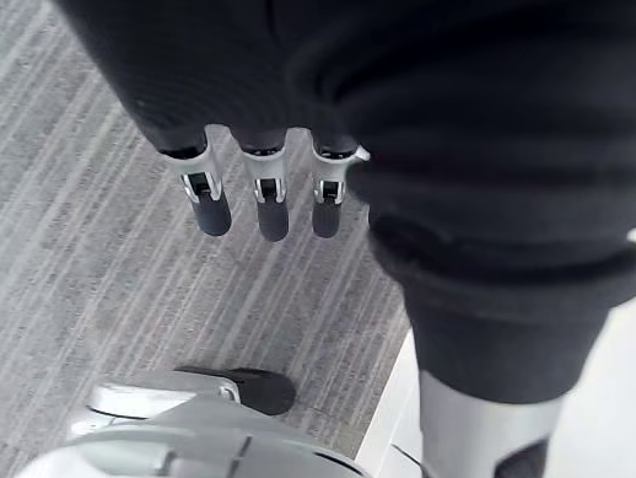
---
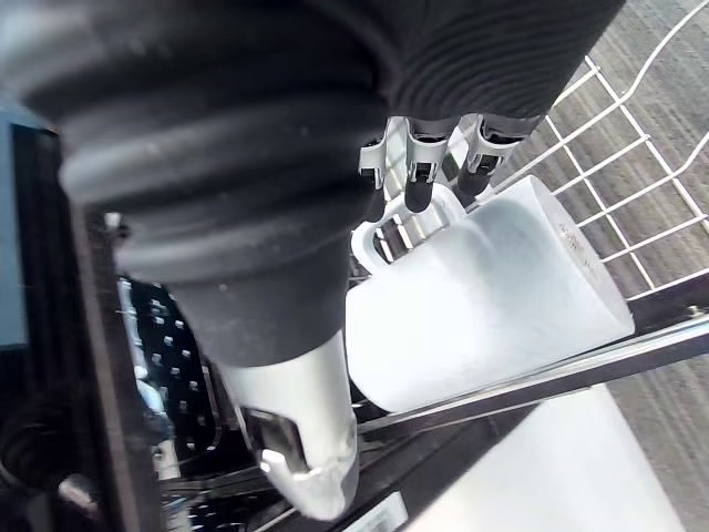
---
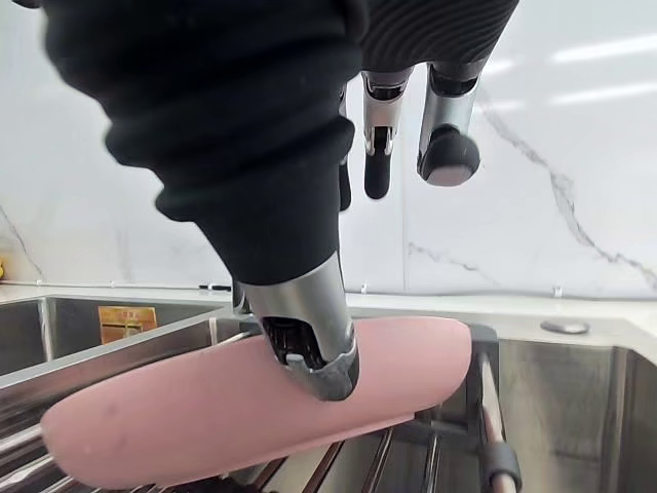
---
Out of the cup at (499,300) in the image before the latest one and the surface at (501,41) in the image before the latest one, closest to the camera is the surface at (501,41) in the image before the latest one.
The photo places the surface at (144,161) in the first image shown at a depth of 582 millimetres.
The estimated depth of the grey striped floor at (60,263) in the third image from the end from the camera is 548 millimetres.
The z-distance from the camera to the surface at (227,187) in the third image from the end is 593 millimetres.
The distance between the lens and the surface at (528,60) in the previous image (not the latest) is 70 millimetres.
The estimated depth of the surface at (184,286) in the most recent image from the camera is 561 millimetres.
